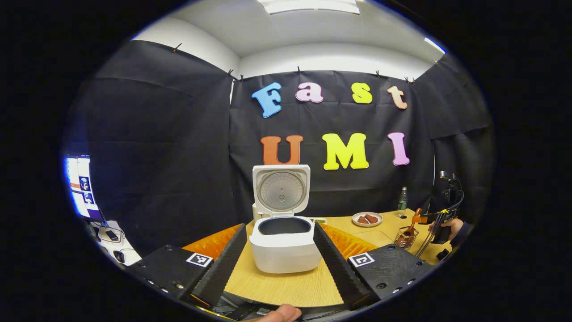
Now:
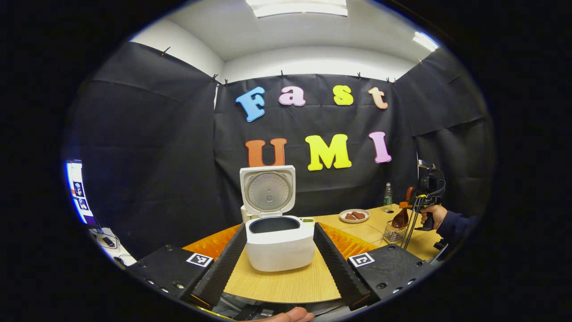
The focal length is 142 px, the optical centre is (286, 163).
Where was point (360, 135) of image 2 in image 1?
[379, 135]
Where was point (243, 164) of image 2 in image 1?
[257, 161]
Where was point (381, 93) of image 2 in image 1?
[401, 92]
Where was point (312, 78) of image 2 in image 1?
[329, 75]
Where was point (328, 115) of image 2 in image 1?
[346, 113]
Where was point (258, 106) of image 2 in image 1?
[274, 102]
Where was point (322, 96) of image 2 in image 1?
[341, 93]
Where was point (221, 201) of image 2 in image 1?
[234, 197]
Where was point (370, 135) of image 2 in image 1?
[389, 135]
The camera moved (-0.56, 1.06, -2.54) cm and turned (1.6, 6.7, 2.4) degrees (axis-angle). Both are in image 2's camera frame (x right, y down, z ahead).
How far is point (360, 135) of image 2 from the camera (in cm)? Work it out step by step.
Same point in image 1: (379, 135)
Lens distortion: too large to triangulate
Depth by eye ≈ 102.4 cm
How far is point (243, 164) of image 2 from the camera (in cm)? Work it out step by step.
Same point in image 1: (257, 161)
Lens distortion: small
With the camera's turn undone = (257, 161) rotated by (-1.6, -6.7, -2.4) degrees = (239, 167)
Shift in x = 239 - 243 = -4 px, too small to triangulate
Depth by eye ≈ 103.3 cm
